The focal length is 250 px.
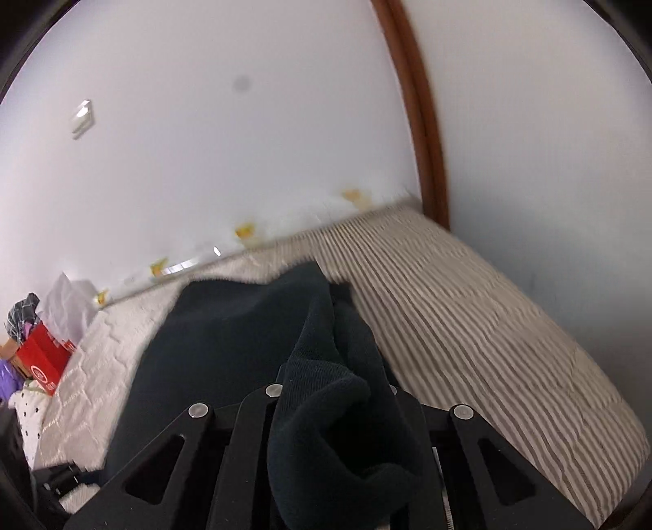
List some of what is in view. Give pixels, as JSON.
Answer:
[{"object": "red box", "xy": [43, 359]}]

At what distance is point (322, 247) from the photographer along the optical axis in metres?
0.466

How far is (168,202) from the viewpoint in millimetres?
487

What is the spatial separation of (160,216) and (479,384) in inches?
25.93

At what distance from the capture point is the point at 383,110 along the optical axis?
476 millimetres

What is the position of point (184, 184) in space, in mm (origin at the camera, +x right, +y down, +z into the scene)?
(-324, -207, 479)

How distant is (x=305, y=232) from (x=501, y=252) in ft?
1.362

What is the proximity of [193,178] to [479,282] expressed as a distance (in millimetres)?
573

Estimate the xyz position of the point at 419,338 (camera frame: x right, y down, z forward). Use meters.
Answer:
(0.088, 0.059, 0.230)

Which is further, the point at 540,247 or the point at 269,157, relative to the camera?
the point at 269,157

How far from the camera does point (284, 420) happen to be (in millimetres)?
71

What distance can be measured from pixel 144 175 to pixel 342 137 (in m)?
0.468

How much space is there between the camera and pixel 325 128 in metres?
0.481

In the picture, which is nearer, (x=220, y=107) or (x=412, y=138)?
(x=220, y=107)

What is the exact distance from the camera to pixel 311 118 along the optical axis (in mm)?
466

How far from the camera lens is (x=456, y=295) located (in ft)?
0.868

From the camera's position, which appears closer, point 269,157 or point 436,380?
point 436,380

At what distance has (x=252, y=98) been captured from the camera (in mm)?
424
